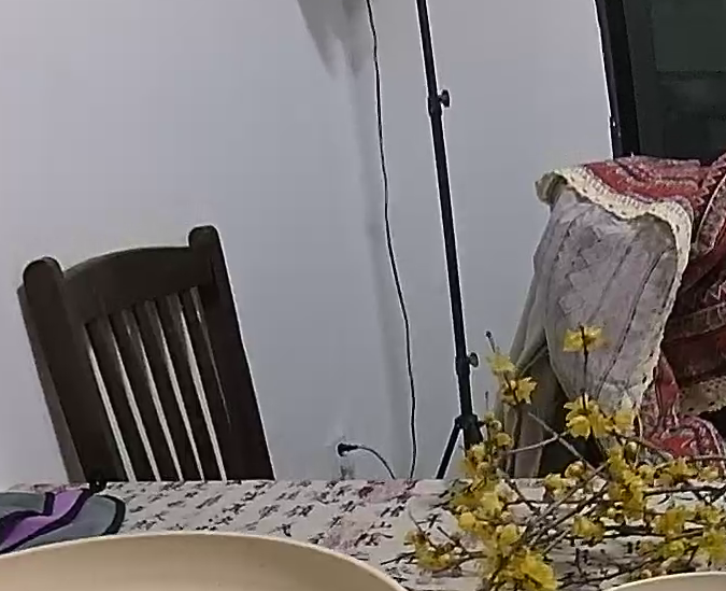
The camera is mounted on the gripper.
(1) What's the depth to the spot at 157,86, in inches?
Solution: 47.1 in or so.
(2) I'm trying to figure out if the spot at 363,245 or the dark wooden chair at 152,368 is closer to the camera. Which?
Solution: Pretty sure it's the dark wooden chair at 152,368.
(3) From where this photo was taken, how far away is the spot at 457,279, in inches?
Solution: Around 69.9 in.
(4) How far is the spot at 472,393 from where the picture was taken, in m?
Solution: 1.817 m or so.
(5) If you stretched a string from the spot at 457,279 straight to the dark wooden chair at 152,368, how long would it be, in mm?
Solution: Best guess: 881 mm.
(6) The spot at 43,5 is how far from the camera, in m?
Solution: 0.959 m.
